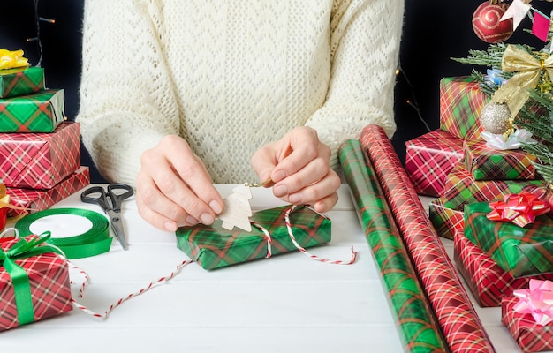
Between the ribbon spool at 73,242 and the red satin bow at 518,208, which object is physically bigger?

The ribbon spool.

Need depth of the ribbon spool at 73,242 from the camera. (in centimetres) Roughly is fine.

Approximately 115 centimeters.

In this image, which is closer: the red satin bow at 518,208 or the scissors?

The red satin bow.

